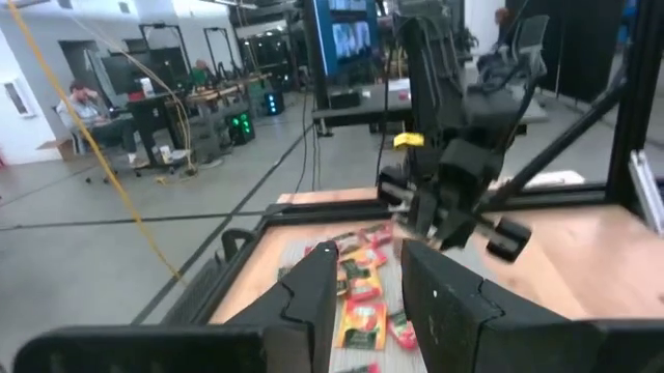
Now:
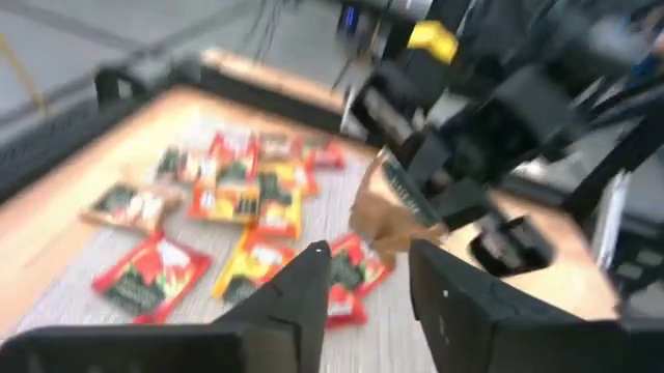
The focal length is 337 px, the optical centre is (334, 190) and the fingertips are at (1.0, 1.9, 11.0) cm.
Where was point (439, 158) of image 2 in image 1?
[431, 204]
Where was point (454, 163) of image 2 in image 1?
[443, 203]
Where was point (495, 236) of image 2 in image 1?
[495, 236]
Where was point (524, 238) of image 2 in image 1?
[516, 231]
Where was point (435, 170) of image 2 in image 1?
[436, 211]
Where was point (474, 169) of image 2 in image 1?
[456, 202]
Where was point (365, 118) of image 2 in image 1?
[391, 198]
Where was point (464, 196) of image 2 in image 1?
[454, 220]
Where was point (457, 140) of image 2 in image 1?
[439, 190]
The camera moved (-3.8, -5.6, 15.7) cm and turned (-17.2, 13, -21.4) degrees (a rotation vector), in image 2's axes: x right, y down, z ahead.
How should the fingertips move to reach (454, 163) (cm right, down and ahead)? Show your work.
Same point in image 1: (443, 203)
Lens distortion: small
Corrected for the turn = (443, 203) rotated by (17.2, -13, 21.4) degrees = (372, 128)
Disparity in x = 372 - 454 = -82 px
Pixels from centre = 372 - 334 = 38 px
Depth = (focal length * move right - pixels from centre * move ahead) / disparity = (337 * (-3.8) - 38 * 15.7) / (-82) = (-1280.6 - 596.6) / (-82) = -1877.2 / (-82) = 22.9 cm
Right of the camera = (x - centre x) * depth / focal length = (454 - 334) * 22.9 / 337 = 8.2 cm
Down from the camera = (y - centre y) * depth / focal length = (163 - 190) * 22.9 / 337 = -1.8 cm
From the fingertips = (right, down, depth) - fingertips = (8.2, -1.8, 22.9) - (1.0, 1.9, 11.0) = (7.2, -3.7, 11.9) cm
Would closing now pinch that exact spot? no
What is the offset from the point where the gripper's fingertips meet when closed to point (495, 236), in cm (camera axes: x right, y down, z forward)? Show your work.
Same point in image 1: (495, 236)
Lens distortion: small
Corrected for the turn = (495, 236) rotated by (17.2, -13, 21.4) degrees = (401, 174)
Disparity in x = 401 - 495 = -94 px
Pixels from centre = 401 - 334 = 67 px
Depth = (focal length * move right - pixels from centre * move ahead) / disparity = (337 * (-3.8) - 67 * 15.7) / (-94) = (-1280.6 - 1051.9) / (-94) = -2332.5 / (-94) = 24.8 cm
Right of the camera = (x - centre x) * depth / focal length = (495 - 334) * 24.8 / 337 = 11.8 cm
Down from the camera = (y - centre y) * depth / focal length = (236 - 190) * 24.8 / 337 = 3.4 cm
From the fingertips = (right, down, depth) - fingertips = (11.8, 3.4, 24.8) - (1.0, 1.9, 11.0) = (10.8, 1.5, 13.8) cm
Would closing now pinch that exact spot? no
